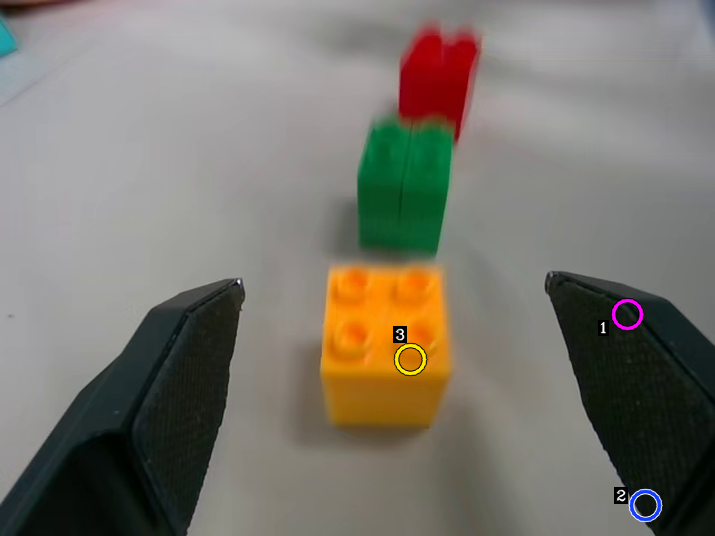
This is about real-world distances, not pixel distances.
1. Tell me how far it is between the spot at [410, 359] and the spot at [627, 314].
The spot at [627, 314] lies at a distance from the spot at [410, 359] of about 0.046 metres.
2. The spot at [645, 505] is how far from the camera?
The spot at [645, 505] sits 0.068 metres from the camera.
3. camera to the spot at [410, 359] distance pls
The z-distance from the camera to the spot at [410, 359] is 0.103 metres.
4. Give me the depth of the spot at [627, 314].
From the viewpoint of this photo, the spot at [627, 314] is 0.074 metres away.
